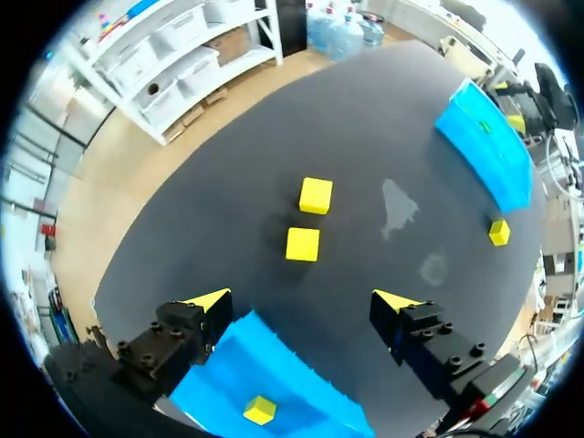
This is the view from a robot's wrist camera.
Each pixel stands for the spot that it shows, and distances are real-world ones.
| straight-line distance the spot at <373, 267> to the spot at <223, 150> | 9.9 inches |
| the spot at <413, 165> depth estimate | 9.1 inches |
| direct distance the spot at <248, 286>–the spot at <432, 344> | 7.8 inches |
| greater camera distance (the spot at <432, 344>, the spot at <344, 285>) | The spot at <344, 285> |
| distance camera to the spot at <373, 267> | 8.2 inches |
| estimated depth of the spot at <223, 150> | 9.5 inches |
| the spot at <248, 286> camera depth | 8.2 inches |
